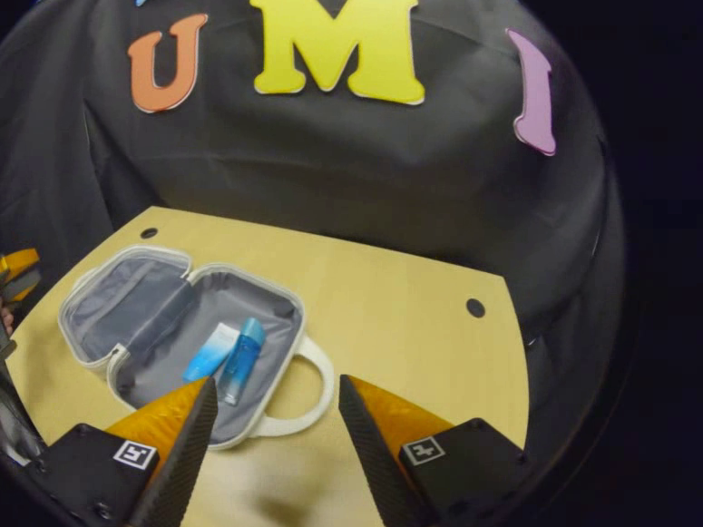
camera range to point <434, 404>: 41 cm.
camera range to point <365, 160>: 62 cm.
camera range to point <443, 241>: 74 cm.
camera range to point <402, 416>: 12 cm.
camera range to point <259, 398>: 32 cm.
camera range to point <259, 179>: 70 cm.
